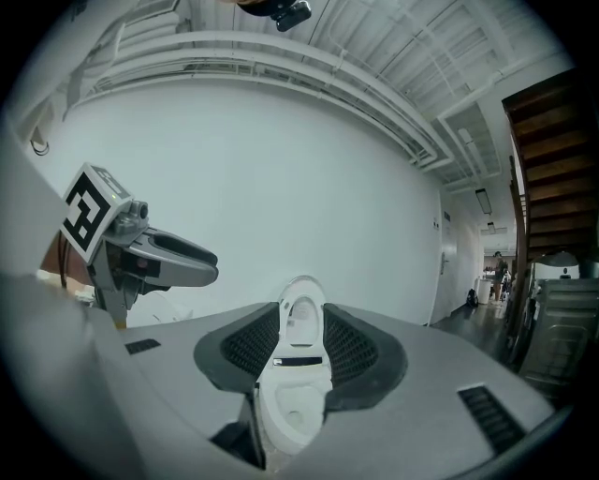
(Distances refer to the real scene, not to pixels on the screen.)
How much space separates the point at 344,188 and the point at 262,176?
68.2 cm

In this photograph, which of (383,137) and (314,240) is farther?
(383,137)

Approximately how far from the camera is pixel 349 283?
1.07m

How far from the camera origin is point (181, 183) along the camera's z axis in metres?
0.78

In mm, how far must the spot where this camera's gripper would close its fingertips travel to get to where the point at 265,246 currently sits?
836

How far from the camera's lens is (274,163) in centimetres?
98.6

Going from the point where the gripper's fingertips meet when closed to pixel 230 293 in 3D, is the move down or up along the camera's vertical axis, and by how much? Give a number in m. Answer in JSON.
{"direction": "down", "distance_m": 0.326}

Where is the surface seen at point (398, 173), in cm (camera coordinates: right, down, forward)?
(118.2, -73.5, 142.7)

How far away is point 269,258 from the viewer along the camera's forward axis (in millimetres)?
910

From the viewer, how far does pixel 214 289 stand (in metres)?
0.79

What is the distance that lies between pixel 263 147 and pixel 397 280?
1.75 metres

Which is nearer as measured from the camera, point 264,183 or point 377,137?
point 264,183

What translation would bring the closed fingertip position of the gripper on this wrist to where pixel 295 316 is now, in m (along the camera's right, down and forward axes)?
(-0.025, 0.469, 0.724)

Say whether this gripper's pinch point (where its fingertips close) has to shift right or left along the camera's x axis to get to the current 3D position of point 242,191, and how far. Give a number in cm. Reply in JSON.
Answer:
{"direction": "left", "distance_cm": 38.5}

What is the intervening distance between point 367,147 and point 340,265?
1280mm

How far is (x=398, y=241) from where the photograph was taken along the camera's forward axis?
1305mm

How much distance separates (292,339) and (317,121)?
1.81 meters

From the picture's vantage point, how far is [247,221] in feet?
2.94

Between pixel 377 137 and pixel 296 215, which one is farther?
pixel 377 137

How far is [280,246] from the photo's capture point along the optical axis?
94.1 centimetres

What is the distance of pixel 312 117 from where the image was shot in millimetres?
1129

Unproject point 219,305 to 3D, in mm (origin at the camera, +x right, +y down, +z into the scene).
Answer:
(-522, 454, 786)

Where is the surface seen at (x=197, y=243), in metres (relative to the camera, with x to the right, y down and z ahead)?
(-0.655, 0.054, 0.789)

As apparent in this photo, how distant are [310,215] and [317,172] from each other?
0.38m

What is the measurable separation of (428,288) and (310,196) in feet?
6.63
